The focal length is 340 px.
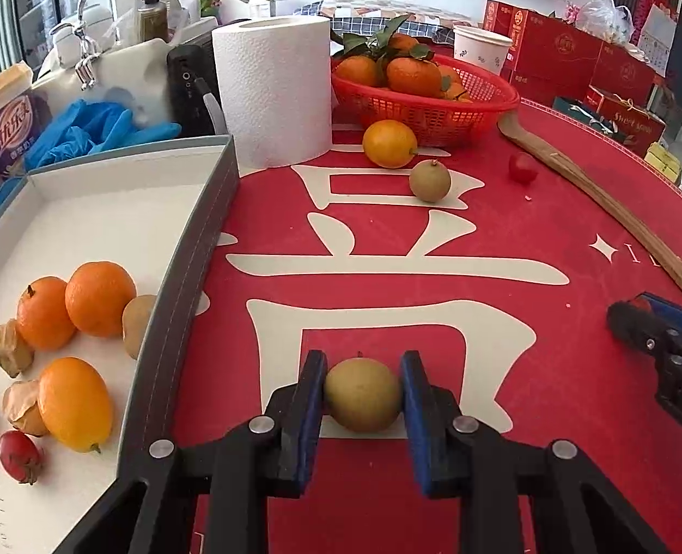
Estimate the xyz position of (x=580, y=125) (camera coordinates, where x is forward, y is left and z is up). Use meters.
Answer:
(0.331, -0.319, 0.207)

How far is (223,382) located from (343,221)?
10.7cm

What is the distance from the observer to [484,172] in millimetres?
224

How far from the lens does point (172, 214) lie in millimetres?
188

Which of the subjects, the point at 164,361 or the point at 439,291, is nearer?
the point at 164,361

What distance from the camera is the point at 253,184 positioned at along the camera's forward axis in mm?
209

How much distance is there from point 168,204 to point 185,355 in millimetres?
112

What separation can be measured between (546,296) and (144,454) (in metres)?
0.18

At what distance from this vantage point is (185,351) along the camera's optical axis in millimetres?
131

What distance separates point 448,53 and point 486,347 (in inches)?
55.94

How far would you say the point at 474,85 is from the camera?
275mm

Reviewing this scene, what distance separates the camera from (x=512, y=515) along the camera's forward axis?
1.80 inches

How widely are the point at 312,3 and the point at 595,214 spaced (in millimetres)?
1641

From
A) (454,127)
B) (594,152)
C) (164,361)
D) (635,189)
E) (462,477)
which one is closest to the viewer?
(462,477)

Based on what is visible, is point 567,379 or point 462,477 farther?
point 567,379

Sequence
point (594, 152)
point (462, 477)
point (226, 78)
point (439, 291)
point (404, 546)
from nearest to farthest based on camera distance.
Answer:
point (462, 477)
point (404, 546)
point (439, 291)
point (226, 78)
point (594, 152)

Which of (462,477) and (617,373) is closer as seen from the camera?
(462,477)

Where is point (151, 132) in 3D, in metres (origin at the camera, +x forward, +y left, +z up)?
(0.207, 0.145, 0.109)

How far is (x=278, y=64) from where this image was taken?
0.547 ft

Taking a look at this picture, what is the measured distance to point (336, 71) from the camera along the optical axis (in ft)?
0.74

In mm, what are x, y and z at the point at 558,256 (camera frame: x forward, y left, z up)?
(171, -130, 13)

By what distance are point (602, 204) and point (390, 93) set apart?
18.8 cm

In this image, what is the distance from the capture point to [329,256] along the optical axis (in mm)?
168
